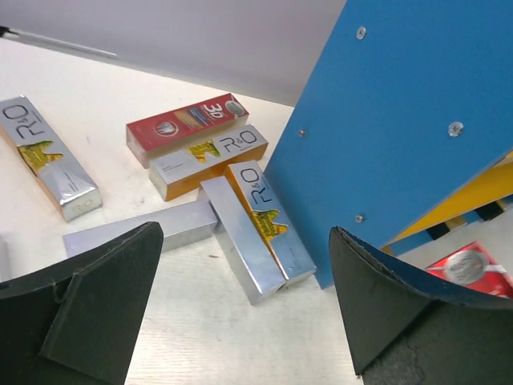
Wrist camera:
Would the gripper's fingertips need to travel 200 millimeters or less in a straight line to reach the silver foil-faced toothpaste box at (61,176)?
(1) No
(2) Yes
(1) No
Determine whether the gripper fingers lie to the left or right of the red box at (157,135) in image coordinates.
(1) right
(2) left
(1) right
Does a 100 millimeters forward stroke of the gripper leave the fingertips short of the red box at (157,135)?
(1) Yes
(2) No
(1) Yes
